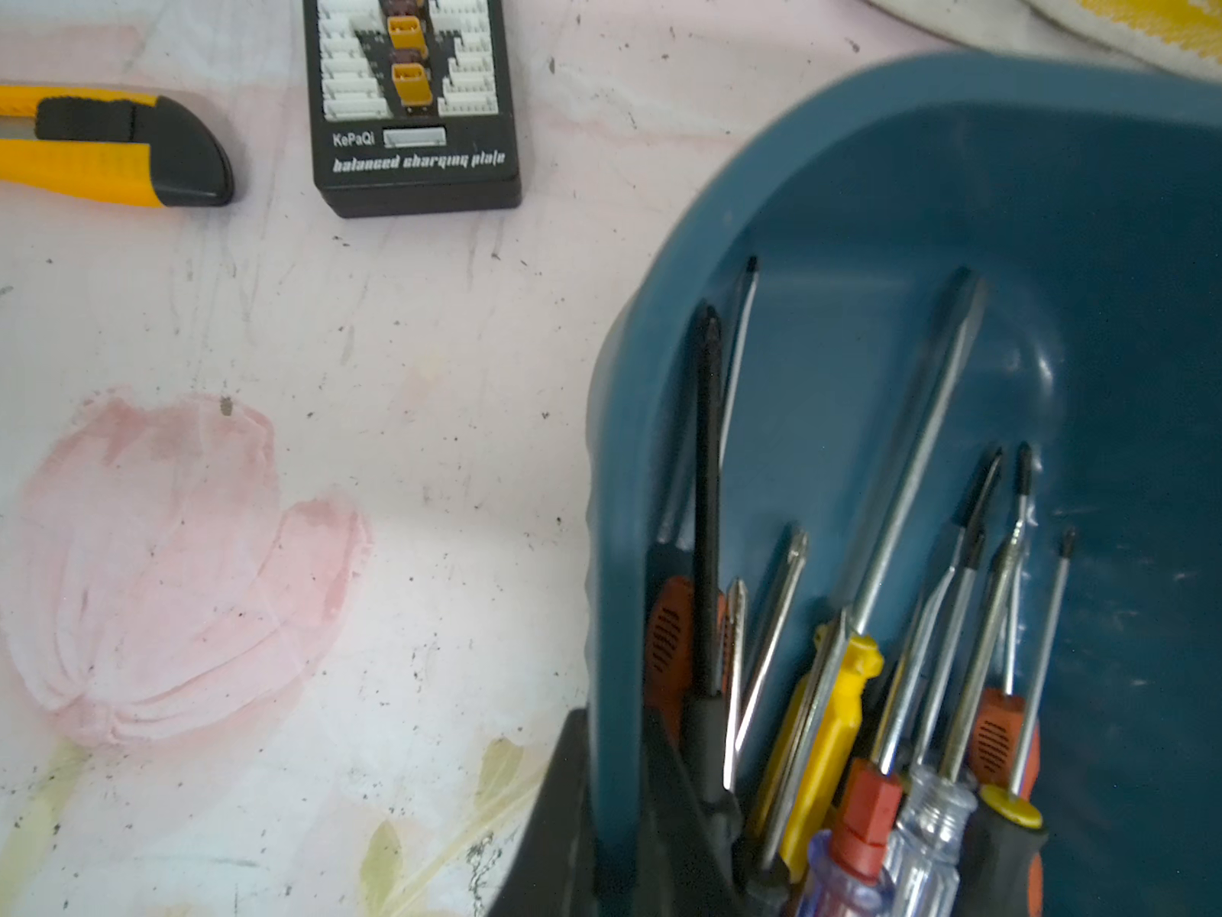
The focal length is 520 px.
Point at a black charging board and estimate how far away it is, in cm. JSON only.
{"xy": [401, 157], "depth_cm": 17.7}
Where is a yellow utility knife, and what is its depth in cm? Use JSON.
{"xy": [100, 144], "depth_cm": 16.9}
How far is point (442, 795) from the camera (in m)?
0.171
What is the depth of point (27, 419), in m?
0.172
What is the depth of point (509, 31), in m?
0.206
